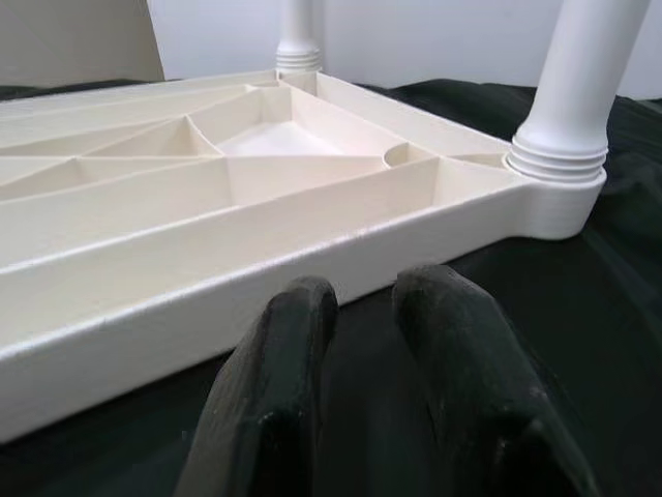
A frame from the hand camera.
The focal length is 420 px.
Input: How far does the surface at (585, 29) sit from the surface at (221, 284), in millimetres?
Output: Just about 183 mm.
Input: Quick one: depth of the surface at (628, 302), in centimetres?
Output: 17.6 cm or so.
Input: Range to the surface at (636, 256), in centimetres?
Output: Approximately 20.5 cm.
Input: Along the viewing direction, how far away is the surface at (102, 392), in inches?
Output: It's about 5.2 in away.
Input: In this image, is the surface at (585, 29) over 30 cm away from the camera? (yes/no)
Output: no
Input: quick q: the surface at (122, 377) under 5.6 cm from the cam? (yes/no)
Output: no
